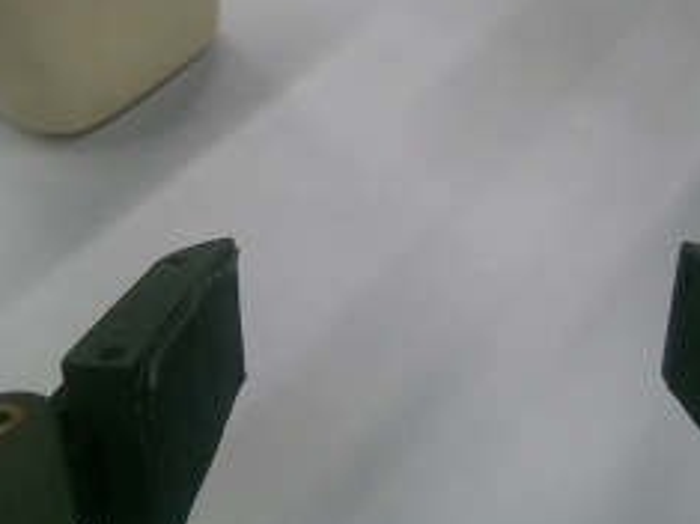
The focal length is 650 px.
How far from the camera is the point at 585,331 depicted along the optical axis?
192mm

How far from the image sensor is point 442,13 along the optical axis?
258mm

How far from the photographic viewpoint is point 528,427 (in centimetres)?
17.6

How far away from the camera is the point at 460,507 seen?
165 millimetres

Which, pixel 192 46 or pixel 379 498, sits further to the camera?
pixel 192 46

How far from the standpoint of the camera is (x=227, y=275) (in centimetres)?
9.7

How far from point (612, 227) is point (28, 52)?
0.597 ft

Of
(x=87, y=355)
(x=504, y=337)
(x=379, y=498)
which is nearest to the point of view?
(x=87, y=355)

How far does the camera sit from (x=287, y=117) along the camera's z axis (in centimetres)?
22.7

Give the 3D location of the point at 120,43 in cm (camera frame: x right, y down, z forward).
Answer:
(-6.8, -6.5, 19.8)

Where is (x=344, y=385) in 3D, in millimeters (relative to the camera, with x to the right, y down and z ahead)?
(-1, 34, 180)

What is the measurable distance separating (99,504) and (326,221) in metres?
0.14

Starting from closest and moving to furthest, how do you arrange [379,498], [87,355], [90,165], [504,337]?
[87,355]
[379,498]
[504,337]
[90,165]

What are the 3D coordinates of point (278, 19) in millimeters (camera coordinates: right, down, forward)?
(-27, -93, 251)

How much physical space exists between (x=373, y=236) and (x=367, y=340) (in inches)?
1.40

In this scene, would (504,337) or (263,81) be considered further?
(263,81)

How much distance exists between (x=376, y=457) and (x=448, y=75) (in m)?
0.14

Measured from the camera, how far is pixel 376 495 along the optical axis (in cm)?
16.6

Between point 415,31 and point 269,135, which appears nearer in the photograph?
point 269,135

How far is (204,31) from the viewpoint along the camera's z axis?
0.742 feet

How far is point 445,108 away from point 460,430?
11.7 cm

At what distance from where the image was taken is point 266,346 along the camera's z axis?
7.26 inches

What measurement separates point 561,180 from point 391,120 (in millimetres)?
63
